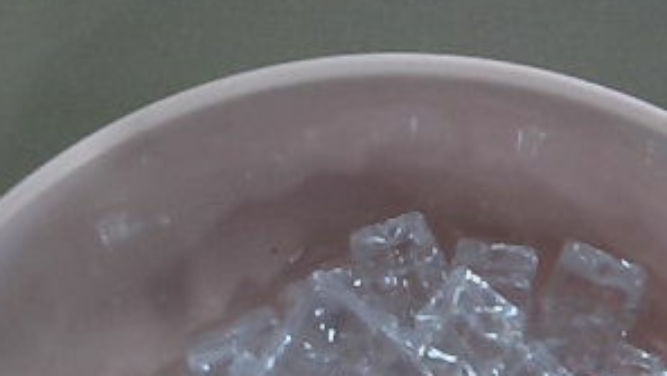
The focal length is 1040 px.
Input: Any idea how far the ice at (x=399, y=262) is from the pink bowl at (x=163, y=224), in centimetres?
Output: About 5.5 centimetres, straight-line.
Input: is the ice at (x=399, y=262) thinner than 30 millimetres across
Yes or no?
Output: yes
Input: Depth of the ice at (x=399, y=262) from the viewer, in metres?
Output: Depth: 0.236 metres.
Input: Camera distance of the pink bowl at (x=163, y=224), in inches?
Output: About 8.5 inches from the camera.
